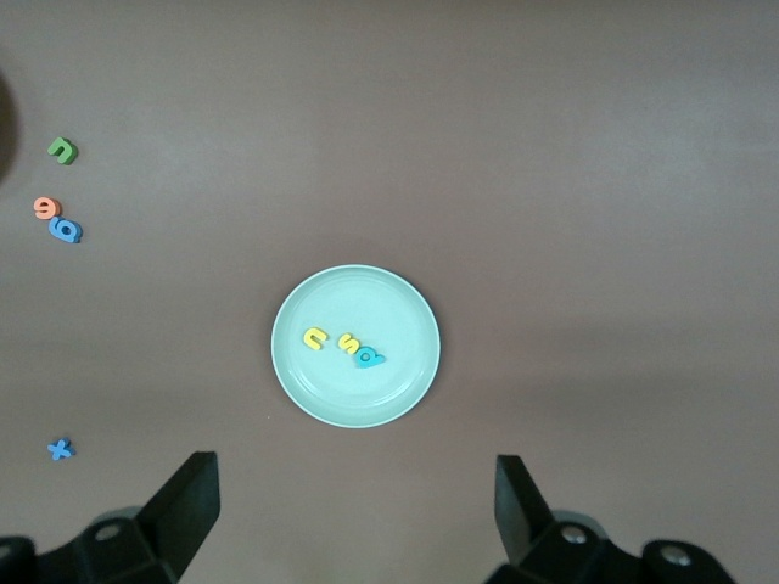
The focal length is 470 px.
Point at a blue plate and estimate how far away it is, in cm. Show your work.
Position in the image: (363, 388)
Endpoints: (272, 346), (440, 346)
Apparent span = 440 - 272 = 168 px
Real span: about 19.9 cm
Distance from the camera = focal length * real span / apparent span = 470 * 19.9 / 168 = 55.7 cm
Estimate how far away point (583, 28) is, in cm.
52.2
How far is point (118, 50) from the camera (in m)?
0.530
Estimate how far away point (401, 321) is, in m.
0.569
